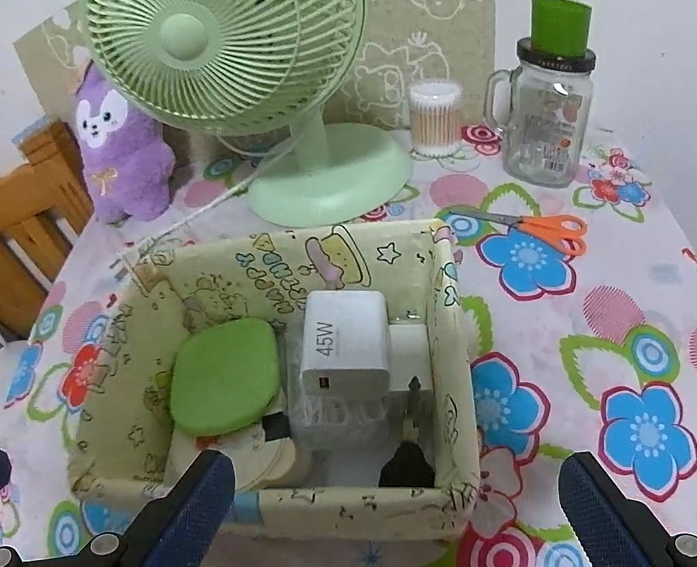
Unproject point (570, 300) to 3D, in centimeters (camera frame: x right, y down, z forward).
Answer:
(16.9, 1.0, 29.1)

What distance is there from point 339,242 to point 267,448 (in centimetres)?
12.2

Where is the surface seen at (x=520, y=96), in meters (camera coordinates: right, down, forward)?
(0.149, -0.175, 0.334)

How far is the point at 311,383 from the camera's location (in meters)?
0.22

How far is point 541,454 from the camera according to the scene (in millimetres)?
222

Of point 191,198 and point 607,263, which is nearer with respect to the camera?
point 607,263

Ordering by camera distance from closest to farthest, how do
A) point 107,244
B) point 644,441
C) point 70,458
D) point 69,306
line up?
point 70,458
point 644,441
point 69,306
point 107,244

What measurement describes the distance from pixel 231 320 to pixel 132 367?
7.9 centimetres

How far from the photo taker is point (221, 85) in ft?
0.84

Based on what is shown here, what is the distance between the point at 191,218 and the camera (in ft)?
1.48

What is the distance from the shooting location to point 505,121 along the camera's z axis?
433 millimetres

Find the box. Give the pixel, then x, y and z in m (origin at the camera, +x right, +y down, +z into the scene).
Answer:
(330, 505), at (-0.008, 0.080, 0.139)

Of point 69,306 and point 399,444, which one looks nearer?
point 399,444

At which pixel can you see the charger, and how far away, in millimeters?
(344,343), 218 millimeters

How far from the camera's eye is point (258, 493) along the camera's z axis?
5.77 inches

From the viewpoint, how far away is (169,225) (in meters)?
0.46

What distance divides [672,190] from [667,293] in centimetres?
38.6

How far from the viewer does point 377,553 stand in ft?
0.67

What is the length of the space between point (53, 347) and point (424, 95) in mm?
466
